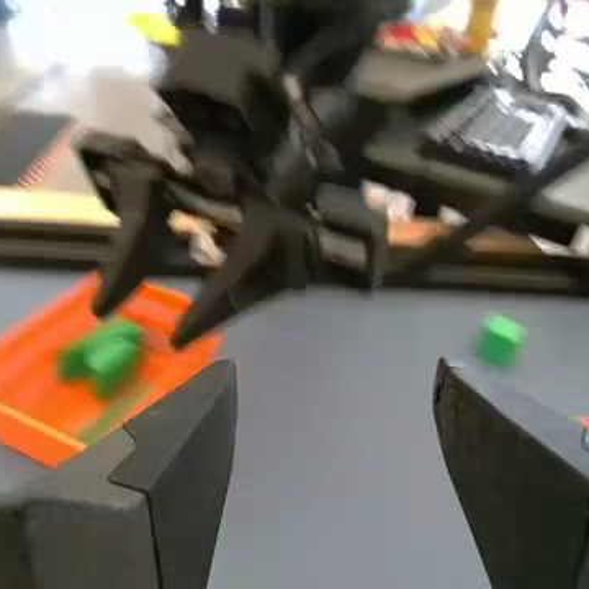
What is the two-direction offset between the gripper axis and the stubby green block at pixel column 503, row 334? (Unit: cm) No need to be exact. right by 18 centimetres, down by 13 centimetres
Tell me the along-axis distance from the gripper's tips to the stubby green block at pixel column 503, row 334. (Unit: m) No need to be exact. 0.32 metres
